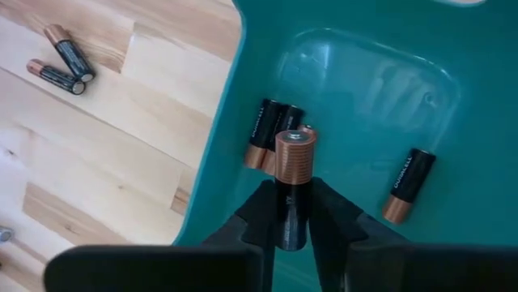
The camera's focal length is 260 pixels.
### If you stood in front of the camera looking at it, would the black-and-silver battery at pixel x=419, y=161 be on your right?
no

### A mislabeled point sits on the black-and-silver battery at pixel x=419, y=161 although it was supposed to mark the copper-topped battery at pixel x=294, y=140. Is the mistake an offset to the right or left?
right

